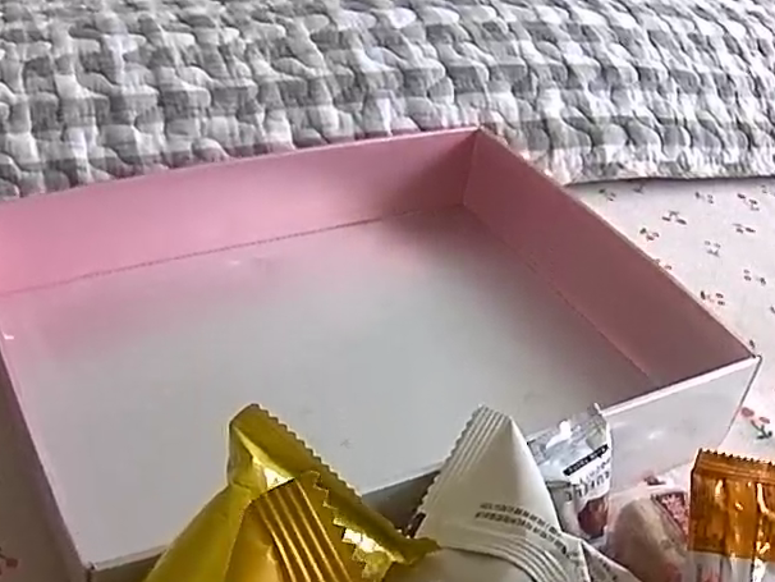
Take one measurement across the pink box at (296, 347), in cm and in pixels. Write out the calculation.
Actual size ≈ 26.0 cm
Edges: (20, 417), (651, 258)
Size in the image = √((651 - 20)² + (417 - 258)²) = 651 px
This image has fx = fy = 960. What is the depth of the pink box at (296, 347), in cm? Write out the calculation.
Depth = focal length × actual size / size in the image = 960 × 26.0 / 651 = 38.3 cm
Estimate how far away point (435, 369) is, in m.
0.38
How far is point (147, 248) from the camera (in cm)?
41.6
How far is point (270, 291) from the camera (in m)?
0.41
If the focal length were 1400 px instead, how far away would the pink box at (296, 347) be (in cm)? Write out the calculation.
Depth = focal length × actual size / size in the image = 1400 × 26.0 / 651 = 55.9 cm
